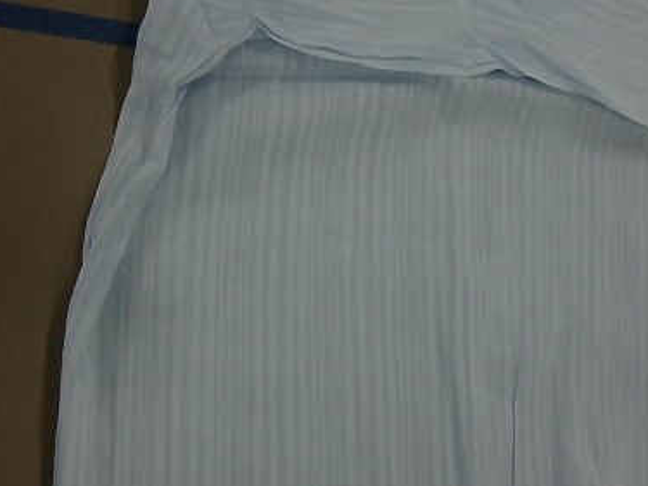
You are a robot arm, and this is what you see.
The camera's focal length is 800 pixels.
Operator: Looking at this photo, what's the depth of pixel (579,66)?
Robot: 13.7 in
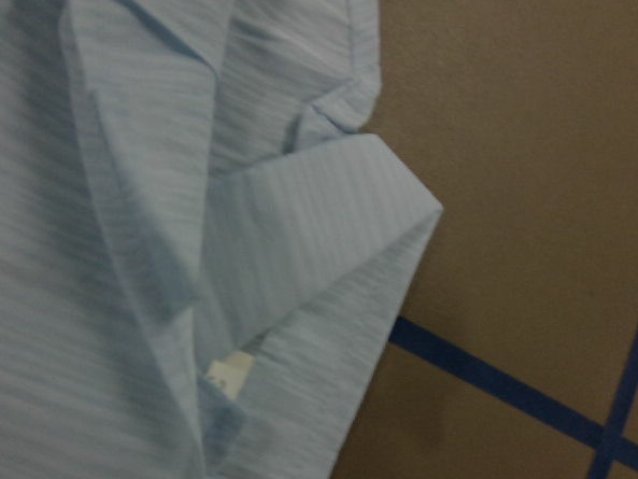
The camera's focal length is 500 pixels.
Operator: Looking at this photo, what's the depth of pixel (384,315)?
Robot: 6.8 in
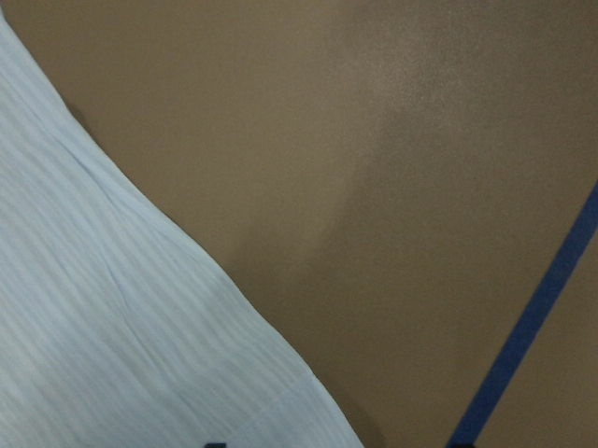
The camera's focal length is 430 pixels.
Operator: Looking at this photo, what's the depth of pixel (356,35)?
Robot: 7.7 in
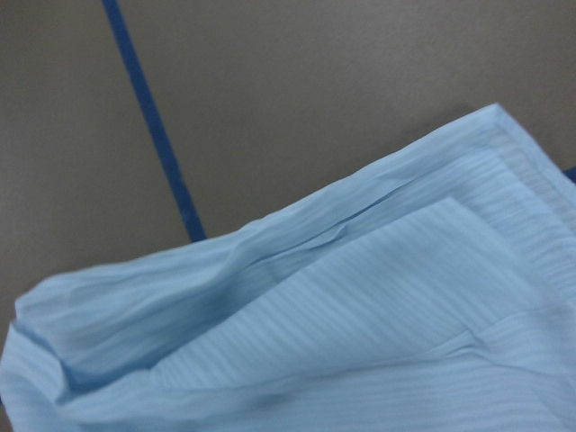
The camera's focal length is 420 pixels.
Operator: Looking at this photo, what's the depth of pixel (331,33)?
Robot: 9.4 in
